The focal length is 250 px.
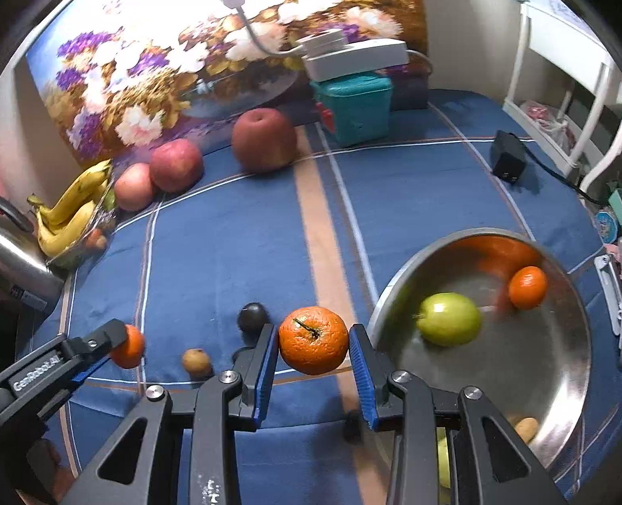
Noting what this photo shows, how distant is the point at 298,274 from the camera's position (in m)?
0.212

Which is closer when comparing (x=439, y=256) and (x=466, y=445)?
(x=466, y=445)

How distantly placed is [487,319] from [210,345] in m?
0.246

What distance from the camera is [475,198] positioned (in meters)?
0.225

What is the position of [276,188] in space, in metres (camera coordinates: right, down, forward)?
(-0.038, -0.072, 0.266)

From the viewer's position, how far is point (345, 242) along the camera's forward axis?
22.1 cm

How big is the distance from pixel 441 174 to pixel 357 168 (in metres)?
0.100

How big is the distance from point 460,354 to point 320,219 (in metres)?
0.177

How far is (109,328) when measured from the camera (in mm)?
124

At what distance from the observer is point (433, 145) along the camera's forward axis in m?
0.272

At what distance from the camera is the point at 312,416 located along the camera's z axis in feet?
0.508

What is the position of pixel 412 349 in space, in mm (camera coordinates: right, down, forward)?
(80, 75, 169)

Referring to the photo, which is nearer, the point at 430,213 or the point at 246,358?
the point at 246,358

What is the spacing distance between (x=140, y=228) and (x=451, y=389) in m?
0.400

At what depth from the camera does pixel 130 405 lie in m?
0.169

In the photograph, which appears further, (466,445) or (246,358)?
(246,358)

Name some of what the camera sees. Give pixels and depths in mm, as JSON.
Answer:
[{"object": "steel bowl", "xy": [453, 241], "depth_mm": 172}, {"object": "dark plum", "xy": [253, 317], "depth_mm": 181}, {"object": "green apple", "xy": [449, 319], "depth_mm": 142}, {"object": "small brown fruit", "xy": [197, 361], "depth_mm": 168}]

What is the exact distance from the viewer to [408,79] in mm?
280
